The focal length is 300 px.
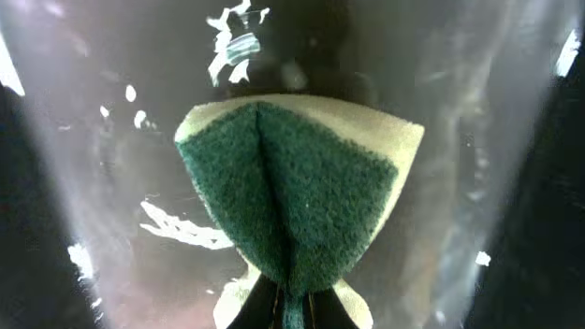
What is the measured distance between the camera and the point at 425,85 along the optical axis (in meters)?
0.095

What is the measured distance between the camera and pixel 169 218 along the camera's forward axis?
120mm

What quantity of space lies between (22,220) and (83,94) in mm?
51

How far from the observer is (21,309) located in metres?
0.109

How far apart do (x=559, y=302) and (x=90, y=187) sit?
0.543 ft

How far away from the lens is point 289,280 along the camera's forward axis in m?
0.076

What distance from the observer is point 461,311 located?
139mm

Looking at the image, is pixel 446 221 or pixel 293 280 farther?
pixel 446 221

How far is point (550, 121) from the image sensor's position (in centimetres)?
9.6

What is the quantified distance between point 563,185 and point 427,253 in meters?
0.052

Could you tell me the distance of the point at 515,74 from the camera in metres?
0.093

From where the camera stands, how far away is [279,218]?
3.16 inches

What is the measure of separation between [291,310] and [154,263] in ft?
0.296

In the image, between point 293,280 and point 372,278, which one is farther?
point 372,278

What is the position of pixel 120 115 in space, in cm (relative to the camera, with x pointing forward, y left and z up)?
(10.1, 5.8, 1.7)

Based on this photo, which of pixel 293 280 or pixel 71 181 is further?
pixel 71 181

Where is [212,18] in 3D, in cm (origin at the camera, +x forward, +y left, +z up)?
(8.8, 2.3, 4.3)
